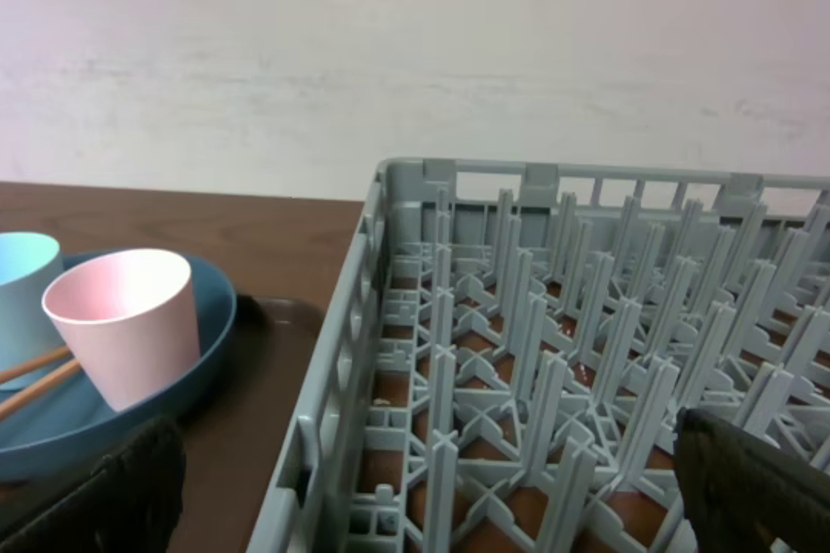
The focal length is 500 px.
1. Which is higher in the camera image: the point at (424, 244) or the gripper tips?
the point at (424, 244)
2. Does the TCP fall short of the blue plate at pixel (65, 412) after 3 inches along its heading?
yep
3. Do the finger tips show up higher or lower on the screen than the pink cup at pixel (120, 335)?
lower
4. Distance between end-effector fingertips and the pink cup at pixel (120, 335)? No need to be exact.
about 23 centimetres
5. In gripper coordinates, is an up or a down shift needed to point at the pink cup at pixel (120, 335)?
down
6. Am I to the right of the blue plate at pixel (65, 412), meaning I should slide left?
yep
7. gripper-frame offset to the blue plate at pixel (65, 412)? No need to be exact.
left: 22 centimetres, down: 13 centimetres and forward: 17 centimetres
